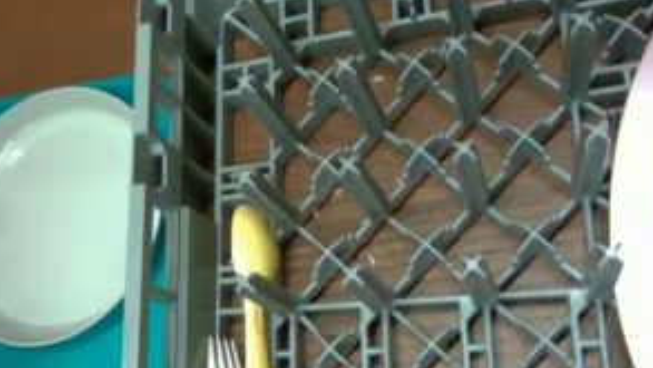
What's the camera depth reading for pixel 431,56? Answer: Roughly 43.8 cm from the viewpoint.
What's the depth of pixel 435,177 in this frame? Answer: About 41.7 cm.
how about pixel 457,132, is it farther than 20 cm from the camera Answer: Yes.
